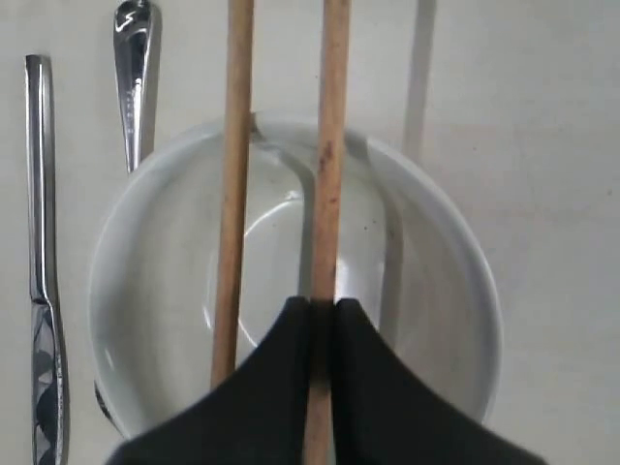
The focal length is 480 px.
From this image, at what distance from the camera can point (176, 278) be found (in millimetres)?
180

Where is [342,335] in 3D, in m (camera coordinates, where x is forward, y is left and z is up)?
(0.095, -0.007, -0.024)

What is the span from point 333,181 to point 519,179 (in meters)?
0.089

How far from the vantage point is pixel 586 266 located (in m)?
0.166

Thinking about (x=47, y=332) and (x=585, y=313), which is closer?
(x=585, y=313)

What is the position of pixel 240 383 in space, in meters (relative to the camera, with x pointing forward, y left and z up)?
(0.076, 0.011, -0.027)

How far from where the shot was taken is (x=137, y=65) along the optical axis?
20.1 centimetres

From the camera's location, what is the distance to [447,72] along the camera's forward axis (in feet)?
0.565

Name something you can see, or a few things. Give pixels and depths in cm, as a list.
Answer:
- bowl (426, 281): 17.7 cm

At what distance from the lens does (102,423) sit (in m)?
0.231

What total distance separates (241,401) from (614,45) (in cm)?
16.3

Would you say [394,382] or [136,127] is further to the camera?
[136,127]

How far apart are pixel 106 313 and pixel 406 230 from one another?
107 mm

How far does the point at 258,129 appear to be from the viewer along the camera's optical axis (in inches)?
5.41

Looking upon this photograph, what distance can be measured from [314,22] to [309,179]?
60 millimetres

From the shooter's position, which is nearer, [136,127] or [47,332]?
[136,127]

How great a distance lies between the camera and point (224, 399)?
0.070 metres

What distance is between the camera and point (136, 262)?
0.536ft
